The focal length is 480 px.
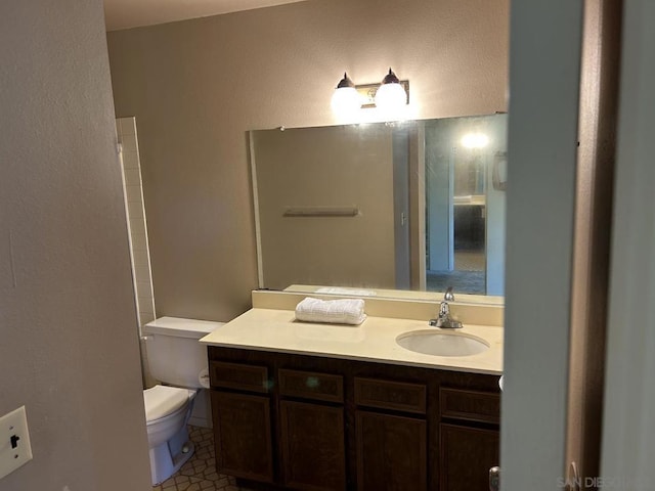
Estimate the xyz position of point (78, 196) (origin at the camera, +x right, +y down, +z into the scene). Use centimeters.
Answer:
(-54, -11, 105)

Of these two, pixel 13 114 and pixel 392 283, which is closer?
pixel 13 114

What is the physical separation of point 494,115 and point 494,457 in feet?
4.66

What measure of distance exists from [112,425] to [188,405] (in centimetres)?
153

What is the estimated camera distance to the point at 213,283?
2.79 metres

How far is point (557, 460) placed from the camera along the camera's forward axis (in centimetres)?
52

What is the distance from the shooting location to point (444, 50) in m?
2.16

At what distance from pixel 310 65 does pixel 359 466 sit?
6.15 ft

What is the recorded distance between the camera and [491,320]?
7.38 ft

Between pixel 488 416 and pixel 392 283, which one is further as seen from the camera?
pixel 392 283

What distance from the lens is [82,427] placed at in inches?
42.8

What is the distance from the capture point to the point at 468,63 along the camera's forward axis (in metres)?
2.14

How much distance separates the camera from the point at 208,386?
2.67 m

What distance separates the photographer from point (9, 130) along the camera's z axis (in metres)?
0.89

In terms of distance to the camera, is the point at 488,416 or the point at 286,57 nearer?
the point at 488,416

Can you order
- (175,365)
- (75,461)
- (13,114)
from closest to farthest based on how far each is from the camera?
(13,114) < (75,461) < (175,365)

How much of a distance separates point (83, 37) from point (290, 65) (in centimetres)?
146

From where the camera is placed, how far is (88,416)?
3.62 feet

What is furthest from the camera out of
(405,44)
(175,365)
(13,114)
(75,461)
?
(175,365)

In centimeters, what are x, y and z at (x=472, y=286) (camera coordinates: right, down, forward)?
(69, 20, 230)

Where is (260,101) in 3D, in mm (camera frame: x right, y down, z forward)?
(-348, -746, 2496)

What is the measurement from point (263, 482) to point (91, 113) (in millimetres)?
1866

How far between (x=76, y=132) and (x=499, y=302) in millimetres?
1873
